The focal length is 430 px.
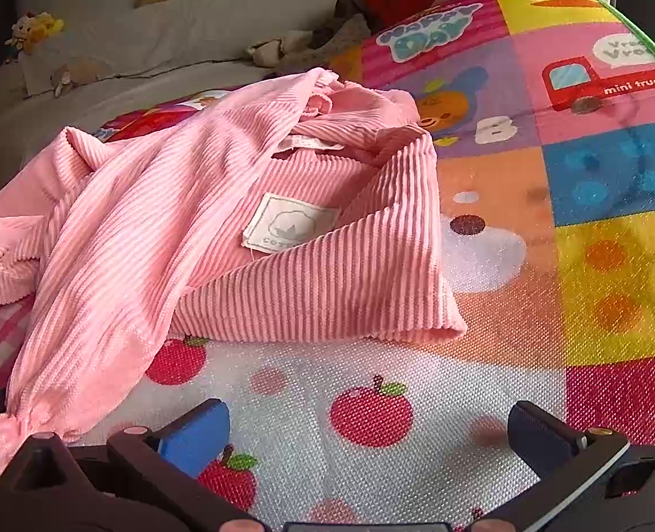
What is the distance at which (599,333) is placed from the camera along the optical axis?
0.152 meters

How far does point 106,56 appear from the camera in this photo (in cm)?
140.3

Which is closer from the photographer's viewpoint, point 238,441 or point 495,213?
point 238,441

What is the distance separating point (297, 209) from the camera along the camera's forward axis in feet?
0.806

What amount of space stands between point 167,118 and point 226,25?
970 mm

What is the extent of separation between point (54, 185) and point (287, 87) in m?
0.191

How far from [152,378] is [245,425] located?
0.051 metres

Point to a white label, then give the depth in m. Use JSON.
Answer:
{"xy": [284, 223], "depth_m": 0.235}

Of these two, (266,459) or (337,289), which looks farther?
(337,289)

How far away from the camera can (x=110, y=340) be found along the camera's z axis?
15.1 centimetres

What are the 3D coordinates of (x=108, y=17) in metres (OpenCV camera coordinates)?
(-0.920, -1.037, 1.378)

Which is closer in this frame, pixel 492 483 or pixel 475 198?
pixel 492 483

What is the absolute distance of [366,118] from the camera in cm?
31.4

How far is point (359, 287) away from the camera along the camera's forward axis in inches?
6.24

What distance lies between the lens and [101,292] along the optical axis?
158mm

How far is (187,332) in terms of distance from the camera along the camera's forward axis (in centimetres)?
17.9

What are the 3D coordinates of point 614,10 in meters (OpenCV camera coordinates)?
(0.319, -0.312, 0.347)

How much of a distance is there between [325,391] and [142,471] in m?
0.097
